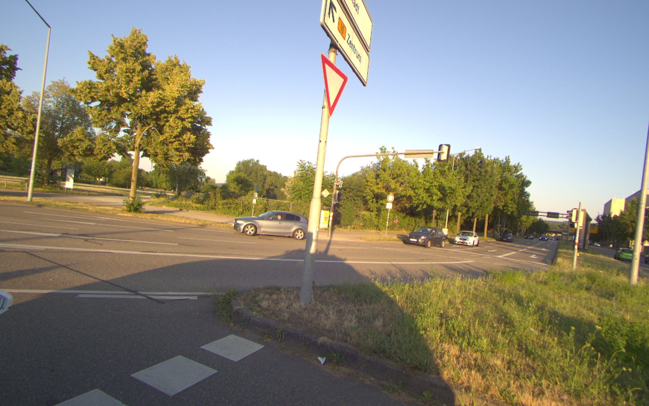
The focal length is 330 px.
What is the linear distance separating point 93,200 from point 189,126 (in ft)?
41.6

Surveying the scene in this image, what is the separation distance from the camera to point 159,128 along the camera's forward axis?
1994 cm

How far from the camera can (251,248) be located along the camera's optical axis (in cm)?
1209

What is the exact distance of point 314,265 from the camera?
32.3ft

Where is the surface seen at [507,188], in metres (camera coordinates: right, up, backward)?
(28.61, 3.56, -52.56)

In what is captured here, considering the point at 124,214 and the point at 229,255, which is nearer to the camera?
the point at 229,255

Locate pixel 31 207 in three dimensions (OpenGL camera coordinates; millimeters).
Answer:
(-15167, 209, -17170)

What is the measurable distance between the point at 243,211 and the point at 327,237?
449 inches

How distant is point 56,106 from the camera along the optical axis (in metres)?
27.1

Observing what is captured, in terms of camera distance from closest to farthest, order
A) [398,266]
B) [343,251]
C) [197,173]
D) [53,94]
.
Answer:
[398,266]
[343,251]
[53,94]
[197,173]

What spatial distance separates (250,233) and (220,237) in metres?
2.38

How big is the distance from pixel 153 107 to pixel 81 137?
5.22 meters

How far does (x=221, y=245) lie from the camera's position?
11888 millimetres

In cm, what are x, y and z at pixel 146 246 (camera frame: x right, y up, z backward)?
(-506, -94, -940)

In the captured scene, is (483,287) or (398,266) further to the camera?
(398,266)

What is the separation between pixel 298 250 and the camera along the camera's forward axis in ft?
43.5

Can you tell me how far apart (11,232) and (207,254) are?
201 inches

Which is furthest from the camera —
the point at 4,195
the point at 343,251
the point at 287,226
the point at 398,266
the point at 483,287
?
the point at 4,195

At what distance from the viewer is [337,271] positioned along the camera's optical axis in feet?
29.7

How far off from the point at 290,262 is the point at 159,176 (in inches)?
1757

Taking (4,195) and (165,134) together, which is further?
(4,195)

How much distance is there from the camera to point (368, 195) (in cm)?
3334

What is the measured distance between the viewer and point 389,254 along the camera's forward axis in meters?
15.6
